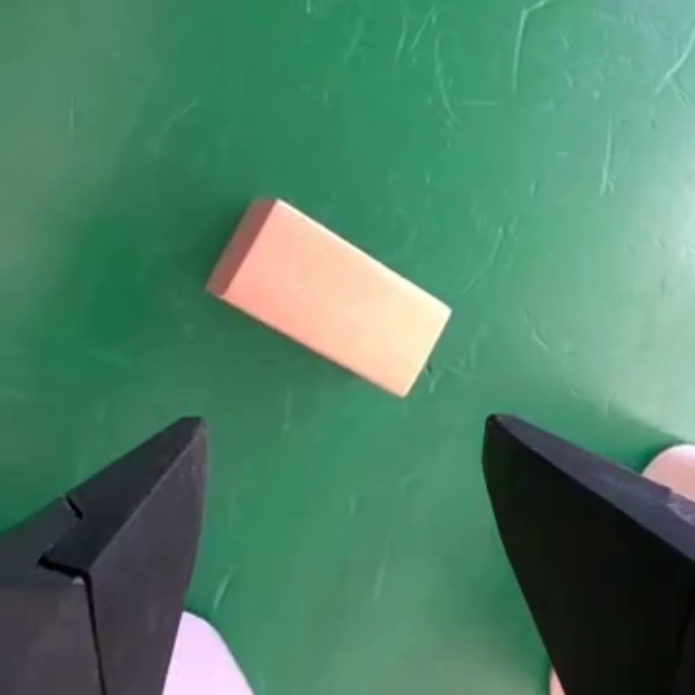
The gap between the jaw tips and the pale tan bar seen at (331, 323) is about 7 centimeters.
